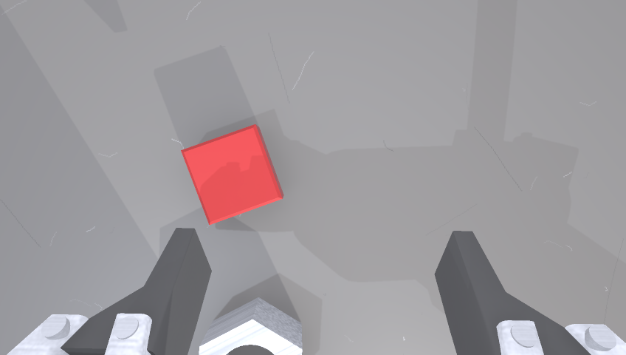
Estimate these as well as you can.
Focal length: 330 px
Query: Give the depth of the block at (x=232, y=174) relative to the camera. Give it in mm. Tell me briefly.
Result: 127 millimetres, roughly.
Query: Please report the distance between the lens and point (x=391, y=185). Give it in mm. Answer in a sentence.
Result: That's 146 millimetres.
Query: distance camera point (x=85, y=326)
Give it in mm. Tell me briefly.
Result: 71 millimetres from the camera.
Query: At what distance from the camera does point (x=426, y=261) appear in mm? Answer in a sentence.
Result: It's roughly 148 millimetres from the lens.
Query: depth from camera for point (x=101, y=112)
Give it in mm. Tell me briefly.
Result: 138 millimetres or so.
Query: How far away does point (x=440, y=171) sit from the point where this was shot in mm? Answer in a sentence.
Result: It's roughly 146 millimetres from the lens.
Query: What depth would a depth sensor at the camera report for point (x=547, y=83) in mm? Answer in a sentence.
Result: That's 146 millimetres.
